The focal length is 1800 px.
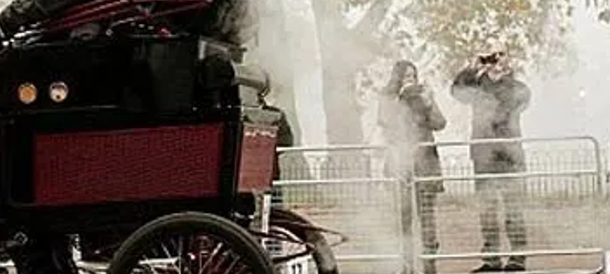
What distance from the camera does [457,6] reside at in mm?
12407

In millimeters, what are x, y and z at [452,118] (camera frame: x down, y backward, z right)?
(-156, -15473, 1266)

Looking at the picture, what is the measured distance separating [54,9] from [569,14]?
12.5 feet

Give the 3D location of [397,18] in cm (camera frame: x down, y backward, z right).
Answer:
(-90, -1365, 70)

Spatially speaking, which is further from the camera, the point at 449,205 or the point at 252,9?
the point at 449,205

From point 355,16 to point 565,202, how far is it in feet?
14.4

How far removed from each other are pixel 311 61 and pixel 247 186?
9032mm

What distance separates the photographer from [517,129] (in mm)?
12563

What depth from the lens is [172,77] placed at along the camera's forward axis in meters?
6.83

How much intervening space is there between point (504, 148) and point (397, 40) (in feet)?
6.71

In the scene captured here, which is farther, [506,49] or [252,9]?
[506,49]

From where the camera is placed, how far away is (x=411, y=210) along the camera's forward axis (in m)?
12.2

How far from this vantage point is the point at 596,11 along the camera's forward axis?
9403 mm

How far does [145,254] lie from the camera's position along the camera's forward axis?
6778 mm

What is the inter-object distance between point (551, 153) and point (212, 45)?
221 inches

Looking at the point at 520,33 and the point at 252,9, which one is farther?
the point at 520,33

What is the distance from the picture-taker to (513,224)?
12.2 metres

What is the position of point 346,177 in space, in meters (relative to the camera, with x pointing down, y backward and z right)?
(0.28, -12.24, 0.28)

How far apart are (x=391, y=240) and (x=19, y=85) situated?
5661mm

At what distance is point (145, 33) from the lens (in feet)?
22.6

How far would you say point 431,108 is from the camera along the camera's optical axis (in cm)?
1259
